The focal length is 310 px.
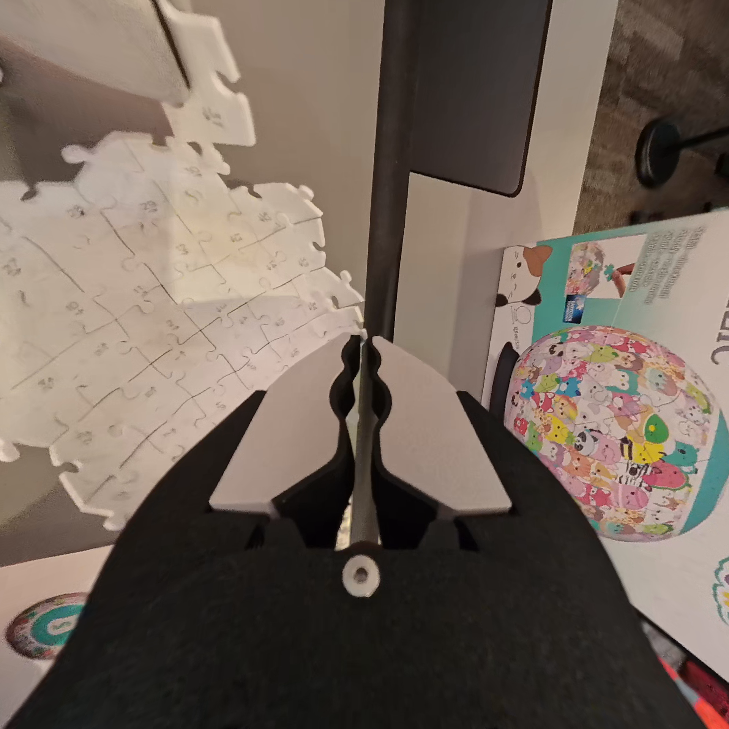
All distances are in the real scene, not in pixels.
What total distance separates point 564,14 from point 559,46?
0.060 feet

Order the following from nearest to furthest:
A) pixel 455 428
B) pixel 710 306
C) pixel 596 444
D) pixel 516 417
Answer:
1. pixel 455 428
2. pixel 710 306
3. pixel 596 444
4. pixel 516 417

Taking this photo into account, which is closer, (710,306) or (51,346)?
(51,346)

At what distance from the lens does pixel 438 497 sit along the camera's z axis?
0.065 meters

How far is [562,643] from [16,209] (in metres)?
0.159

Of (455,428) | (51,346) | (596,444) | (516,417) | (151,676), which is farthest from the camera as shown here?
(516,417)

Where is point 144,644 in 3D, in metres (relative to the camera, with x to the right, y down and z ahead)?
(-0.030, 0.038, 0.042)

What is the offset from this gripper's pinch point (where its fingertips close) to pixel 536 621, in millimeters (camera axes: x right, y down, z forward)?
(26, 48, -98)

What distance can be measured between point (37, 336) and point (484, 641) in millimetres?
152

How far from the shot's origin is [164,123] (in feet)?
0.468

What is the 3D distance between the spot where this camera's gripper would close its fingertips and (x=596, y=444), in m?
0.146

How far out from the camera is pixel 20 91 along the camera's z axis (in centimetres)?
12.3

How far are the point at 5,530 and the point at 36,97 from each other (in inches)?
7.86

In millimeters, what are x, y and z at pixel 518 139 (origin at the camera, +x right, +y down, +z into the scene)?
(109, -158, 216)

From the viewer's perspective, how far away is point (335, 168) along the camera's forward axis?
17.5 cm

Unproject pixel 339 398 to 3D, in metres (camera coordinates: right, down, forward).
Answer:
(-0.008, 0.010, 0.094)

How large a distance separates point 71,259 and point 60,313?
0.065 feet

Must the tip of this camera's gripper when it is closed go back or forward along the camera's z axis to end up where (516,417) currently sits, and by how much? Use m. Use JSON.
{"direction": "forward", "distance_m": 0.081}

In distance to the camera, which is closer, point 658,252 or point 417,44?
point 658,252

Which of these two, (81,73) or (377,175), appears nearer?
(81,73)

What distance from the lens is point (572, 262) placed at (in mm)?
183

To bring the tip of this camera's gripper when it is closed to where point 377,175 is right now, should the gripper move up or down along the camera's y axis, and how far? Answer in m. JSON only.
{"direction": "up", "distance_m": 0.104}

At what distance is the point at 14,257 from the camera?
94 millimetres

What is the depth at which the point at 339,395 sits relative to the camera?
95 millimetres

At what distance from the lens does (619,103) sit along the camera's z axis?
1104 mm

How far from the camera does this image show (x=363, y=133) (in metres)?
0.176

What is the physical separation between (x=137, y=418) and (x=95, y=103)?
13.7cm
